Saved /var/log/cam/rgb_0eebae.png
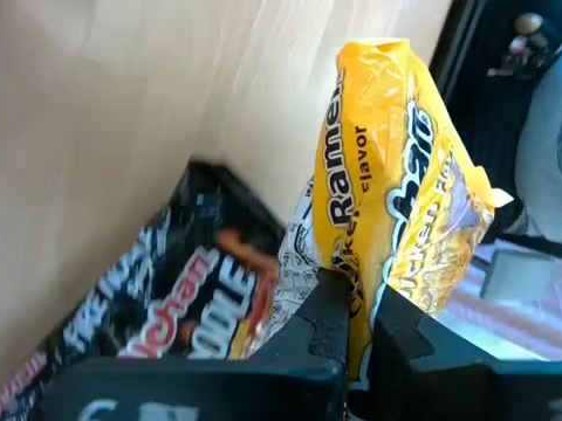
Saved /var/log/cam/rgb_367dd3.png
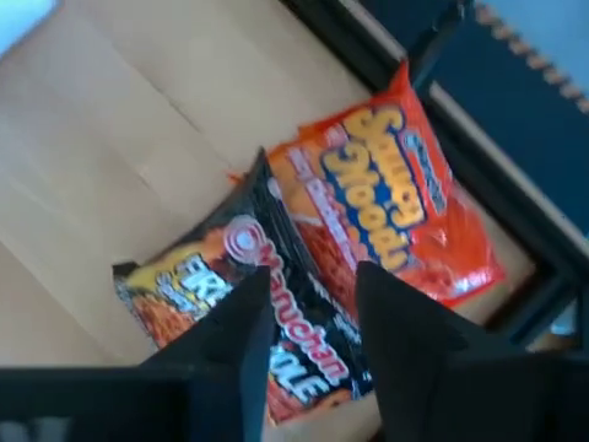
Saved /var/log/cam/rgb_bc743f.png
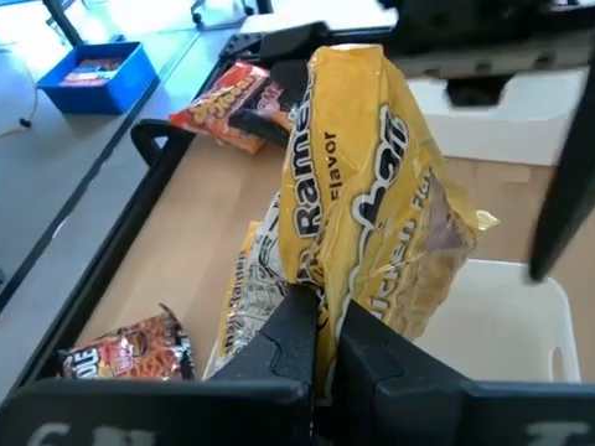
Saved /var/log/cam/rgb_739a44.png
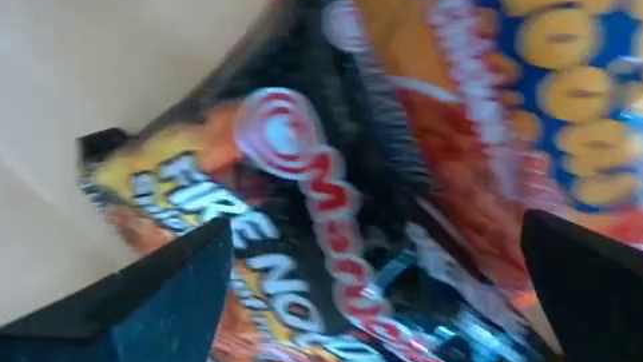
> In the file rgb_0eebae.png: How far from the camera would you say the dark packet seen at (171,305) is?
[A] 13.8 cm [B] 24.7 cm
A
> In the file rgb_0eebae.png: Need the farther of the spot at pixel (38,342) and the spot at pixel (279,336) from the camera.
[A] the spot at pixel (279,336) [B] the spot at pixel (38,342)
B
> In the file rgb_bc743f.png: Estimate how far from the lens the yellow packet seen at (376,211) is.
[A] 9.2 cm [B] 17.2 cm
A
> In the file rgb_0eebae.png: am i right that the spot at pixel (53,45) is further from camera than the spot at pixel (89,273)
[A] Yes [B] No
B
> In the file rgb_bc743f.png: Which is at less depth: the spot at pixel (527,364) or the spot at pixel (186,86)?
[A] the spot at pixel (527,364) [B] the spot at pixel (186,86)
A
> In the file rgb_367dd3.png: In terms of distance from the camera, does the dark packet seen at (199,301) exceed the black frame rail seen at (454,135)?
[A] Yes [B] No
B
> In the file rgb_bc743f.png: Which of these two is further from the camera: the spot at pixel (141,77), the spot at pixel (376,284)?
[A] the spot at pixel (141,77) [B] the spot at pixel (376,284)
A
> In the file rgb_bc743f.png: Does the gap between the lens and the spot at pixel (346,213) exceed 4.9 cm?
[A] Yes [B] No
A
